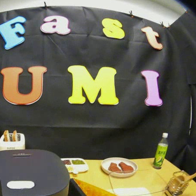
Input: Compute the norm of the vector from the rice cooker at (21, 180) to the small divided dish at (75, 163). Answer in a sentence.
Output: The distance separating the rice cooker at (21, 180) and the small divided dish at (75, 163) is roughly 51.1 centimetres.
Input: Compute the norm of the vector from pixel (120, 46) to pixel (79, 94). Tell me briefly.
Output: The distance separating pixel (120, 46) and pixel (79, 94) is roughly 55.6 centimetres.
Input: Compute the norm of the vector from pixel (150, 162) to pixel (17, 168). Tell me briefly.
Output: The distance separating pixel (150, 162) and pixel (17, 168) is roughly 76.2 centimetres.
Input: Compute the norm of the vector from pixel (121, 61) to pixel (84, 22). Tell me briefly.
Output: The distance separating pixel (121, 61) and pixel (84, 22) is roughly 44.8 centimetres.
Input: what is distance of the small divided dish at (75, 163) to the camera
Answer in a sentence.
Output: The small divided dish at (75, 163) is at a depth of 63.6 centimetres.
